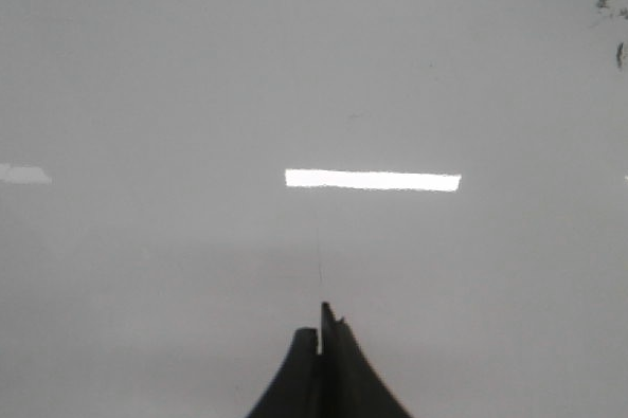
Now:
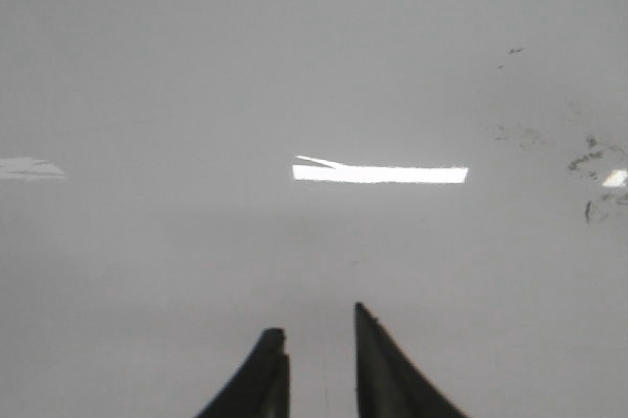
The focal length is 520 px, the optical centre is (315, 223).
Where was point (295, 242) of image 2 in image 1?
[284, 92]
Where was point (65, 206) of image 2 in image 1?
[16, 53]
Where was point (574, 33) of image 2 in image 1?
out of view
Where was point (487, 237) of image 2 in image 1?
[506, 84]
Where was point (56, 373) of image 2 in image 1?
[3, 249]
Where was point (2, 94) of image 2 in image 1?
out of view
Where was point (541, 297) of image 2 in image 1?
[569, 154]
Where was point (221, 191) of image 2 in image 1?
[198, 32]
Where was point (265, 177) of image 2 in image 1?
[248, 15]
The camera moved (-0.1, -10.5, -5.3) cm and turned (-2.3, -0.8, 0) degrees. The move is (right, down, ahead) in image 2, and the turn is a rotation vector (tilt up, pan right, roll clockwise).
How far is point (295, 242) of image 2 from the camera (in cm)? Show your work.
Same point in image 1: (284, 92)
Lens distortion: small
Corrected for the turn = (284, 92) rotated by (2.3, 0.8, 0) degrees = (291, 70)
Disparity in y = 70 − 242 = -172 px
Pixels from centre = 70 − 223 = -153 px
Depth = (focal length × move down − pixels from centre × move ahead) / disparity = (520 × (-10.5) − (-153) × (-5.3)) / (-172) = (-5460 − 810.9) / (-172) = -6270.9 / (-172) = 36.5 cm
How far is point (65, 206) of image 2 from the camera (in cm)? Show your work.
Same point in image 1: (16, 53)
Lens distortion: small
Corrected for the turn = (16, 53) rotated by (2.3, 0.8, 0) degrees = (21, 31)
Disparity in y = 31 − 206 = -175 px
Pixels from centre = 31 − 223 = -192 px
Depth = (focal length × move down − pixels from centre × move ahead) / disparity = (520 × (-10.5) − (-192) × (-5.3)) / (-175) = (-5460 − 1017.6) / (-175) = -6477.6 / (-175) = 37.0 cm
